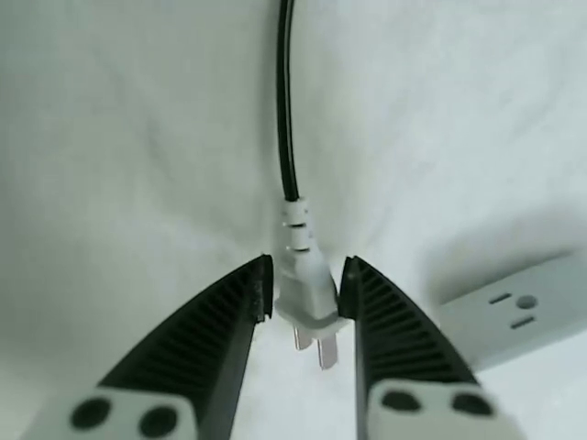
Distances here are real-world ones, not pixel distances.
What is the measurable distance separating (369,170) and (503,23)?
49 millimetres

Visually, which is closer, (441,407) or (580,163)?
(441,407)

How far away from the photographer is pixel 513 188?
0.122 m

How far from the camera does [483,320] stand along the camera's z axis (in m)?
0.122

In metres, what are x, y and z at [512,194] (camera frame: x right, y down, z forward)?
(0.065, -0.006, 0.122)

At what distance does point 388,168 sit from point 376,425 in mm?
71

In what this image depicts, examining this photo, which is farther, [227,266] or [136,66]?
[227,266]

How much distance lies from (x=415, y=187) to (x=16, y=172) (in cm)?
11.7

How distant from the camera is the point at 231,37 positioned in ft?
0.351

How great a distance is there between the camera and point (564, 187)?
0.398 feet

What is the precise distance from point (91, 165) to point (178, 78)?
0.037 meters

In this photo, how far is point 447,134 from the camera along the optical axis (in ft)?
0.380

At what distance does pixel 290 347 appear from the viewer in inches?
5.79

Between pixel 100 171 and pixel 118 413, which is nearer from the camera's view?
pixel 118 413

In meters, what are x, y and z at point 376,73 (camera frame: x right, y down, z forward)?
(0.023, -0.037, 0.110)

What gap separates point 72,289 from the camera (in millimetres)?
139

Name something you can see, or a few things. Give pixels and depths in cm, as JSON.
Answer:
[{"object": "white two-prong plug", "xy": [309, 295], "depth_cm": 12.1}, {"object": "white outlet socket", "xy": [511, 319], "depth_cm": 11.8}]

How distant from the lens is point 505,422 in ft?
0.231
